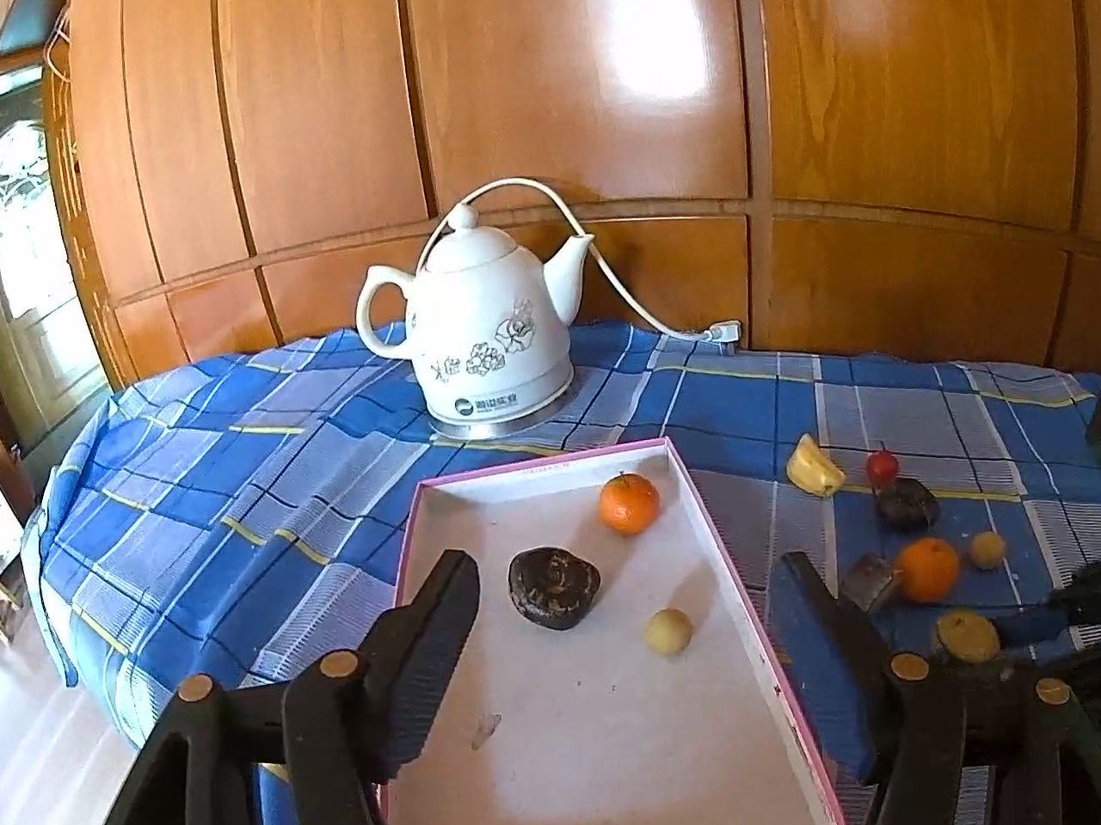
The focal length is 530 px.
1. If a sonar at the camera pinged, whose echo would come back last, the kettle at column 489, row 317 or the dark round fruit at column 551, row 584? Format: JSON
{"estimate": "the kettle"}
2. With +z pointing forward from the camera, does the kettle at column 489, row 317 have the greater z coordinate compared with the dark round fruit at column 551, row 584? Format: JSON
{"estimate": "yes"}
